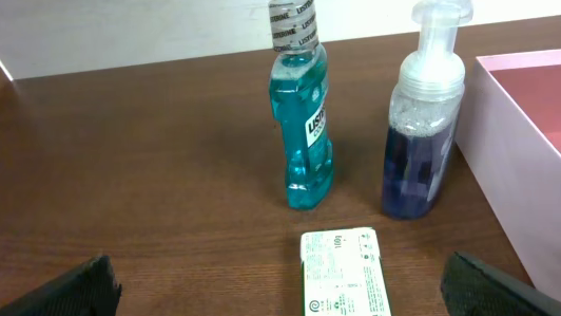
[request] Checking: how far is the surface at x=395, y=244 from my camera right now?
[A] 0.069 m
[B] 0.035 m
[C] 0.138 m
[D] 0.274 m
[reply] D
[request] Quick check: how far is the surface at x=514, y=289 from the surface at x=395, y=244?
[A] 0.896 m
[B] 0.213 m
[C] 0.437 m
[reply] B
[request] From the surface at x=159, y=165, how far is the surface at x=326, y=314?
[A] 0.364 m
[B] 0.519 m
[C] 0.256 m
[reply] C
[request] Which one is deeper in the image, the surface at x=286, y=26 or the surface at x=159, y=165?
[A] the surface at x=159, y=165
[B] the surface at x=286, y=26
[reply] A
[request] Checking: how far is the surface at x=514, y=289 from my camera right now?
[A] 0.033 m
[B] 0.070 m
[C] 0.149 m
[reply] B
[request] Tell me how far it is between the surface at x=121, y=54 and the surface at x=286, y=26.
[A] 0.100 m
[B] 0.219 m
[C] 0.046 m
[D] 0.479 m
[reply] D
[request] Between the surface at x=121, y=54 and the surface at x=326, y=314, which is at greater depth?
[A] the surface at x=121, y=54
[B] the surface at x=326, y=314
[reply] A
